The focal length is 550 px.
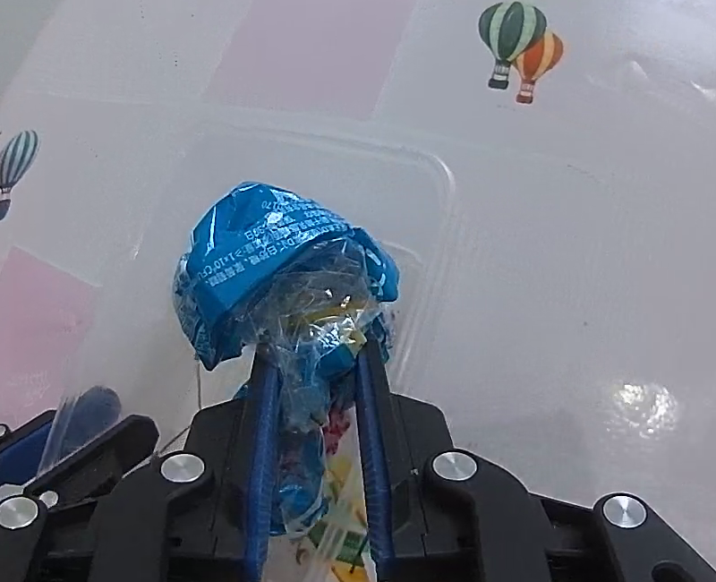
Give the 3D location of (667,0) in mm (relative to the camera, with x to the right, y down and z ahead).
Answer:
(143, -125, 190)

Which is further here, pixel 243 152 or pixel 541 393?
pixel 243 152

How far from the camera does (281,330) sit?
0.364 ft

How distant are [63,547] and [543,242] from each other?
171mm

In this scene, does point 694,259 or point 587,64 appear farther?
point 587,64

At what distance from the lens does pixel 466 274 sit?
192 mm

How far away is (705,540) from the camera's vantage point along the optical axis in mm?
140

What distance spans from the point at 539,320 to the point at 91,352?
0.647 feet

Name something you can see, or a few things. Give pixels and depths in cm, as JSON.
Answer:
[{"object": "crumpled blue plastic wrapper", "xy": [256, 257], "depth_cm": 10.9}, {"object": "container", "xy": [355, 145], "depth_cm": 22.0}]

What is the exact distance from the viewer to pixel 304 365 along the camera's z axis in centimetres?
11.0

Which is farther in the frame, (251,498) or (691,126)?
(691,126)

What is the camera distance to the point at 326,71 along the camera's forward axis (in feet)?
0.774

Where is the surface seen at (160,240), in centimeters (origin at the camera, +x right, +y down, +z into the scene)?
(-9.2, -2.3, 24.0)

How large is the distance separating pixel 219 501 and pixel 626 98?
200 mm

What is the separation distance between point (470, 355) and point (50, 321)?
0.209 meters

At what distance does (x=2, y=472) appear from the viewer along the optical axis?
15.9cm

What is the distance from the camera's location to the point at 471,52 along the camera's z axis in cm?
21.4

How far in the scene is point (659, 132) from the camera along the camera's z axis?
0.590 ft
